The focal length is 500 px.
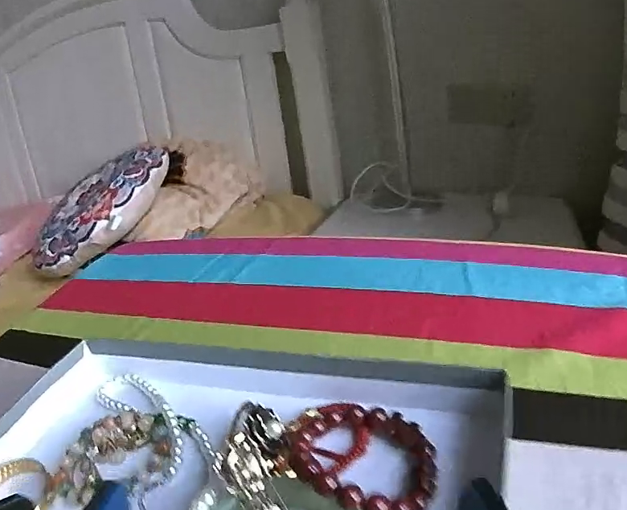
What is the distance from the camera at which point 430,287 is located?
0.403m

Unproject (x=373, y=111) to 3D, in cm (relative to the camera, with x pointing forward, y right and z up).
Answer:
(110.8, 13.7, 33.5)

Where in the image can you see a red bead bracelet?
(365, 461)

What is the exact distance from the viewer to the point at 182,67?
118.6cm

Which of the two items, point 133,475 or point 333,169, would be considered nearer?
point 133,475

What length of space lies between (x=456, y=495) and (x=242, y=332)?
217 mm

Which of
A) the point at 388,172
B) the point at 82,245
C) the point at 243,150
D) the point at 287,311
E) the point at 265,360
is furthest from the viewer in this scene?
the point at 243,150

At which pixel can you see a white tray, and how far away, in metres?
(293, 364), 0.284 metres

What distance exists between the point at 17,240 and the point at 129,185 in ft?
1.865

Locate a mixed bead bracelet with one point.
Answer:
(124, 437)

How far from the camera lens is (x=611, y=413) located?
0.240 metres

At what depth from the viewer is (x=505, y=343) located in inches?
12.51

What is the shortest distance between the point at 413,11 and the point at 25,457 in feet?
3.491

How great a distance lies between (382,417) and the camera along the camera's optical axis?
246 mm

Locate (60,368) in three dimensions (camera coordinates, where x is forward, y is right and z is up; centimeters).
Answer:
(31.2, -18.0, -7.3)

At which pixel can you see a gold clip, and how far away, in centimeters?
(264, 489), 19.9 centimeters

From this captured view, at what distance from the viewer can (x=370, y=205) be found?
109.7cm

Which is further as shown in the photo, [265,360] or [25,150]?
[25,150]

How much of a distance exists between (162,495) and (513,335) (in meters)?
0.251

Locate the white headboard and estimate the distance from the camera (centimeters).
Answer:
[132, 71], 123.6 centimeters

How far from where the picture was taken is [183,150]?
1185 mm

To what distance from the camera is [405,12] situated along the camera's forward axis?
0.989 m
